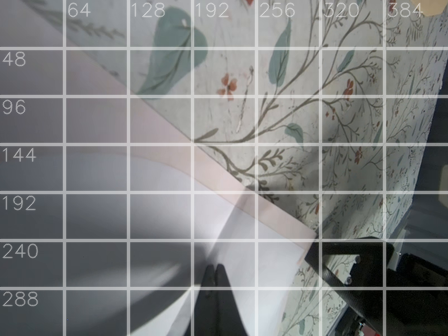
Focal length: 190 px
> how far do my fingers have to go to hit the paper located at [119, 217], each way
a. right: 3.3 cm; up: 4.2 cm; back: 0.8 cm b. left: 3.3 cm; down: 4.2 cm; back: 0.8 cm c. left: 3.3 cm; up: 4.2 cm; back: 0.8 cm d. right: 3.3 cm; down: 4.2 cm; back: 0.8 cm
c.
